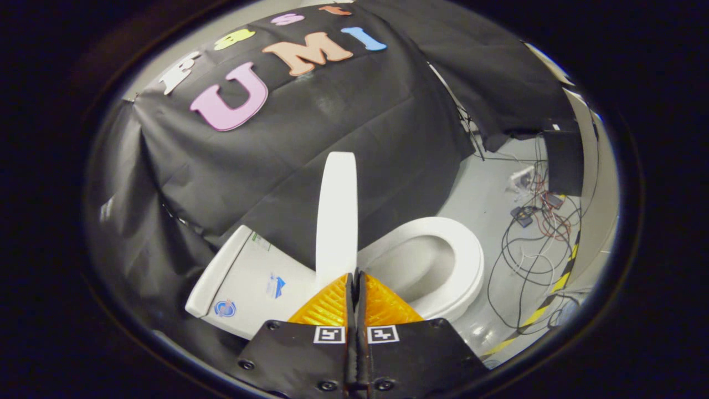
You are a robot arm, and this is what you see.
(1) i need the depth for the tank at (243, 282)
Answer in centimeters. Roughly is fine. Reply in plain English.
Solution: Around 30cm.
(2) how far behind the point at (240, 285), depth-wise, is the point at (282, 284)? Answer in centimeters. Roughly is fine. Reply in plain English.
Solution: My estimate is 11cm.
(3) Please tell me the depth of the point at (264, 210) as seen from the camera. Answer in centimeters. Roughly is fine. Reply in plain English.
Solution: 63cm, roughly.
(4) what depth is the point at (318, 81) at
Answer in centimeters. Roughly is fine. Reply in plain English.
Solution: Around 54cm.
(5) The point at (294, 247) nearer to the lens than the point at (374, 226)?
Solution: Yes
